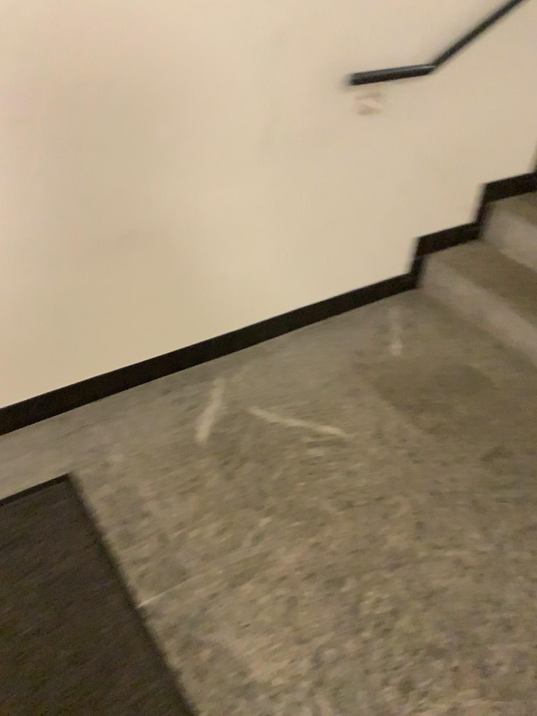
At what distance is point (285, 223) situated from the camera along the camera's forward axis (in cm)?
189

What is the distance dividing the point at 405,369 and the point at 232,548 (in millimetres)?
923

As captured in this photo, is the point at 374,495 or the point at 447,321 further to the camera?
the point at 447,321

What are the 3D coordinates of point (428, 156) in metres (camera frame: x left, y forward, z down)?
(-0.56, 2.06, -0.68)

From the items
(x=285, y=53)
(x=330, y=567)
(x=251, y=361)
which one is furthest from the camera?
(x=251, y=361)

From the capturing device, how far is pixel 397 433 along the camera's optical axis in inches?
71.7

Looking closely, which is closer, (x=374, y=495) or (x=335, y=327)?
(x=374, y=495)

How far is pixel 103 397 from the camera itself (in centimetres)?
187

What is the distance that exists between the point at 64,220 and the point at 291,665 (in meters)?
1.17

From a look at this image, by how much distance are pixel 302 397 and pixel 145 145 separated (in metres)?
0.91

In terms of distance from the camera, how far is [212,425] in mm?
1816

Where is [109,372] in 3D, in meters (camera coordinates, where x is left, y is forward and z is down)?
(0.50, 1.84, 0.07)

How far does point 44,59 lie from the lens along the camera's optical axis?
1262 mm

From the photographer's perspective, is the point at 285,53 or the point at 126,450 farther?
the point at 126,450

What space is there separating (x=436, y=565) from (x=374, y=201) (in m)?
1.20

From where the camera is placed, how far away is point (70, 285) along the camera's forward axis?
5.27ft

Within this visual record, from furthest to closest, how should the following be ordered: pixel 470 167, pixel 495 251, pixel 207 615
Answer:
1. pixel 495 251
2. pixel 470 167
3. pixel 207 615

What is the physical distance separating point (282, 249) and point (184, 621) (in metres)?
1.16

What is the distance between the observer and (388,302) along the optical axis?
238 cm

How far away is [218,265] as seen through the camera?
6.05 ft

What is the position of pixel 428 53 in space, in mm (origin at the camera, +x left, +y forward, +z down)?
(-483, 1771, -894)

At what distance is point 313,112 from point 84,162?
0.68 meters

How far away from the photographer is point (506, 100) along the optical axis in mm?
2121
